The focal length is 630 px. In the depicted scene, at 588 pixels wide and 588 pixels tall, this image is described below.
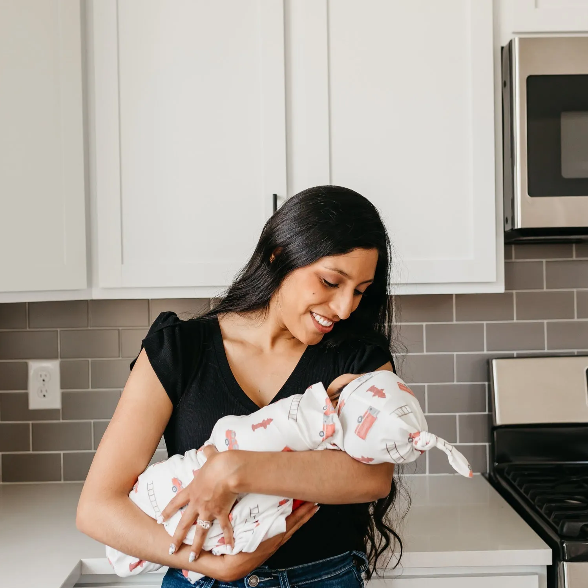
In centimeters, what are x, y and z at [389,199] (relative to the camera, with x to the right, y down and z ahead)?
(24, -23, 154)

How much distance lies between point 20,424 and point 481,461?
4.64ft

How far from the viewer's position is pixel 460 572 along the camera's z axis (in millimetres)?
1364

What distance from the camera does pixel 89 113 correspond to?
154 cm

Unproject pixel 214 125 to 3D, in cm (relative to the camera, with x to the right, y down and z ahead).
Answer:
(-19, -41, 153)

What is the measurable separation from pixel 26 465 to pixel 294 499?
1270 millimetres

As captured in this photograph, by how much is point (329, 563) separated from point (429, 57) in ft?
3.84

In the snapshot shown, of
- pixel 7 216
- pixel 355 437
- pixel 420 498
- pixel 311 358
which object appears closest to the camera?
pixel 355 437

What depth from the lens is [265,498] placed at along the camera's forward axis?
3.15ft

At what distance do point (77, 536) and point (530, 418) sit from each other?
126 centimetres

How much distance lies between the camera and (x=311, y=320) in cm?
112

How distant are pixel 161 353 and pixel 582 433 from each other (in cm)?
131

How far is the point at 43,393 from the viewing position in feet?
6.24

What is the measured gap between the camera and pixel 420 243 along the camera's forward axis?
1553 millimetres

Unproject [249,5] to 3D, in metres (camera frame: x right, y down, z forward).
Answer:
(-0.11, -0.70, 1.52)

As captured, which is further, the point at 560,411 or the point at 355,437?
the point at 560,411

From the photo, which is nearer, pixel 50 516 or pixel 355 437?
pixel 355 437

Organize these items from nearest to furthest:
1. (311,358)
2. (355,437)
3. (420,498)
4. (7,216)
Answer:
(355,437) < (311,358) < (7,216) < (420,498)

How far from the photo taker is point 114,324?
1.91m

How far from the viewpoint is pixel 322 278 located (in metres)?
1.10

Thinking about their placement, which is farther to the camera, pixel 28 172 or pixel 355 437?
pixel 28 172

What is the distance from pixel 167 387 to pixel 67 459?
0.98 m

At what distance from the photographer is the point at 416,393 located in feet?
6.29
